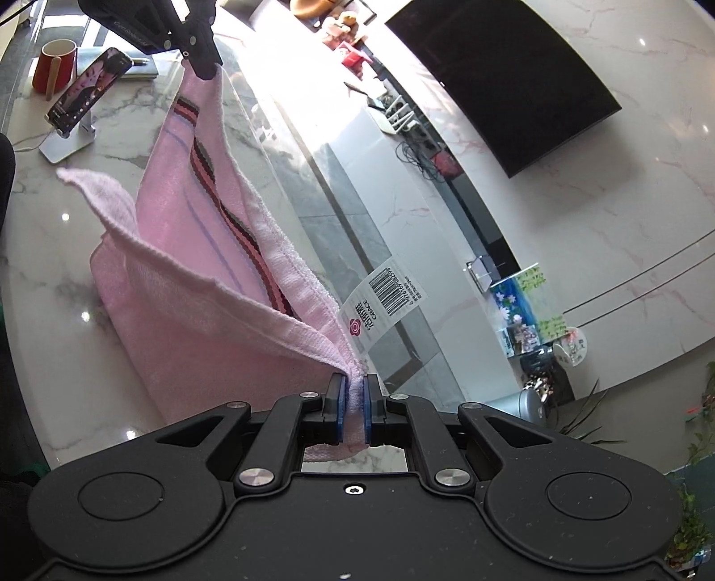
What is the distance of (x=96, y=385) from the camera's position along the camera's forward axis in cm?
32.1

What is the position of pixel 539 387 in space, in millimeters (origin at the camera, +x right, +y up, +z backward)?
(922, -434, -1454)

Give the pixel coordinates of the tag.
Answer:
[384,300]

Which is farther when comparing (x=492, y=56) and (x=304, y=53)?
(x=304, y=53)

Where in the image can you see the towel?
(201,277)

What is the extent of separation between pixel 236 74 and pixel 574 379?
8.339ft

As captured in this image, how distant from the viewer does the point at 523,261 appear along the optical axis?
1547 mm

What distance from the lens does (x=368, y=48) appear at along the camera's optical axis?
1.734m

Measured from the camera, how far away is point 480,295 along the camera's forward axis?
1.523 m

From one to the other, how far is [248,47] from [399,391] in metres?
2.344

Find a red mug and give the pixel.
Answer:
(54, 67)

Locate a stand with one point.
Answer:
(65, 147)

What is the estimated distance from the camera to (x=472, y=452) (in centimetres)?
7.7

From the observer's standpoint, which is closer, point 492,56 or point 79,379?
point 79,379

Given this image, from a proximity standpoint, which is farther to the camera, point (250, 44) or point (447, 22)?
point (250, 44)

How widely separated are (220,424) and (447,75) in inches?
73.22

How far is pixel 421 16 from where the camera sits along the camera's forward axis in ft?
4.409

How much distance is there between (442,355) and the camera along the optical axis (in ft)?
5.436

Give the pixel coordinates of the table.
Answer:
[67, 349]

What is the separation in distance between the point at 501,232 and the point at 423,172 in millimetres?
527

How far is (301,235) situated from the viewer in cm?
70.3

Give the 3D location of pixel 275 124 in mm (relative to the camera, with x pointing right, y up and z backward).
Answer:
(-419, 918, -1539)
